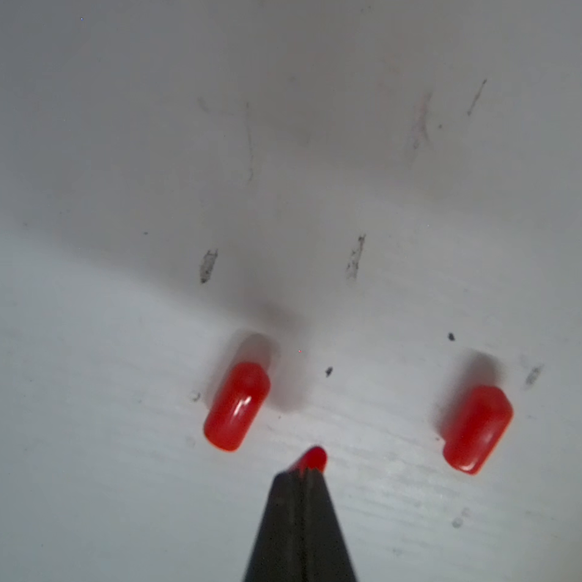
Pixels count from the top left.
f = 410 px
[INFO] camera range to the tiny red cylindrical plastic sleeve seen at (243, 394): 0.112 meters
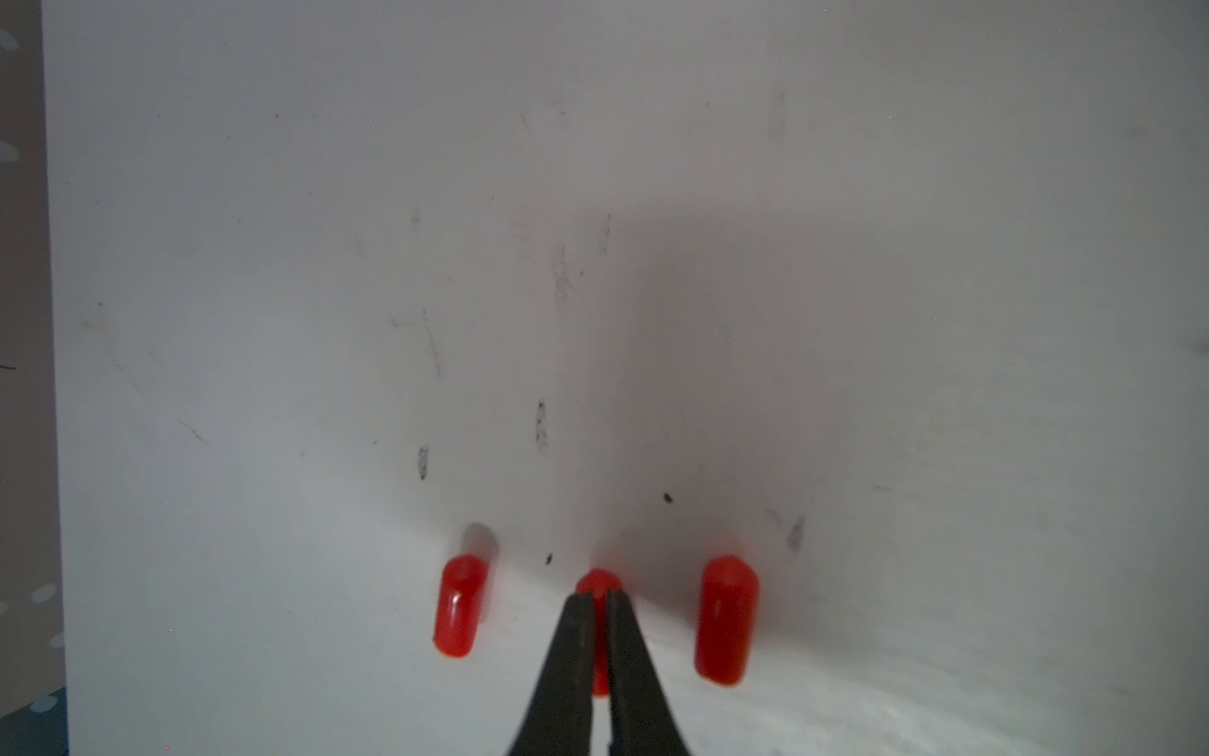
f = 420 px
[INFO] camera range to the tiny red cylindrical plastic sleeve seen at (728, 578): 0.088 meters
